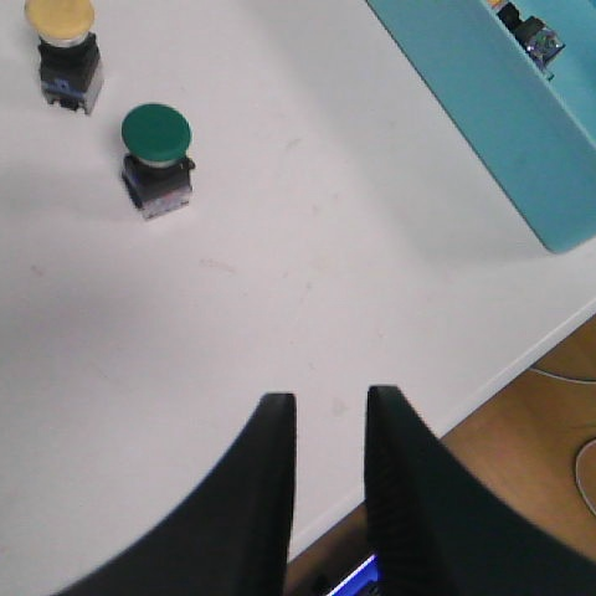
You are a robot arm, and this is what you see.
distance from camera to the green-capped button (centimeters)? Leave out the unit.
35.6
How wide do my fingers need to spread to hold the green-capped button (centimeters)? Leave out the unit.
3.8
